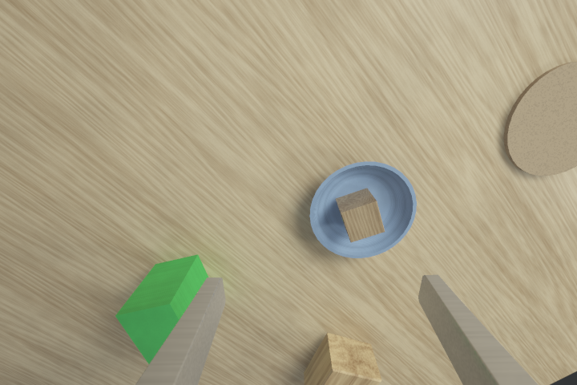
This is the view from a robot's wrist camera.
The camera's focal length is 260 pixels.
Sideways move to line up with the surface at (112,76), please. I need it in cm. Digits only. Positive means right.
-14.2
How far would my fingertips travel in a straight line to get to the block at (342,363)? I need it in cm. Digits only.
17.6
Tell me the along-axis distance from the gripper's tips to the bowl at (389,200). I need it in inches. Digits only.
4.0
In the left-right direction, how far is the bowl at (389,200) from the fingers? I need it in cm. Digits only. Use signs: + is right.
6.5
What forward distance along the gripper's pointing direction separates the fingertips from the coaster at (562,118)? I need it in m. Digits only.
0.106
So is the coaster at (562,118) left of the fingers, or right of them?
right
